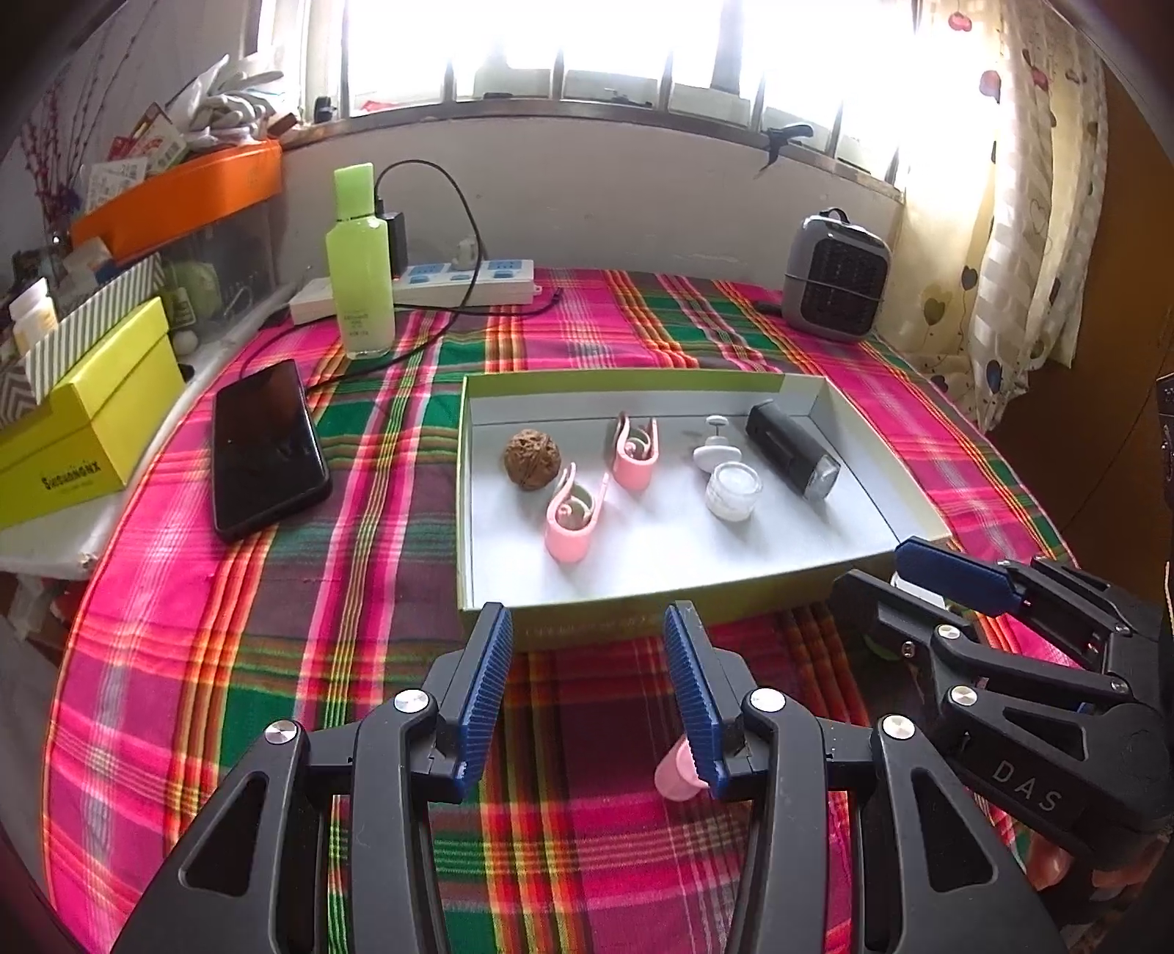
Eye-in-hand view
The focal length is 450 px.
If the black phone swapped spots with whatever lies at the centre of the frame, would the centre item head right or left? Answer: Left
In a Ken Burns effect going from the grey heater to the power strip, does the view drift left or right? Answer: Left
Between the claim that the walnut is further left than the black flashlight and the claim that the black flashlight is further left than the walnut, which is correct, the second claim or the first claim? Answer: The first claim
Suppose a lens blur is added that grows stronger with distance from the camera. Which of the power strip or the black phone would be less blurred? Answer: The black phone
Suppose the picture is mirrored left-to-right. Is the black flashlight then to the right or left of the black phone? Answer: Left
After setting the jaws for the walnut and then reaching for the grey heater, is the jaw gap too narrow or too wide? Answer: Too narrow
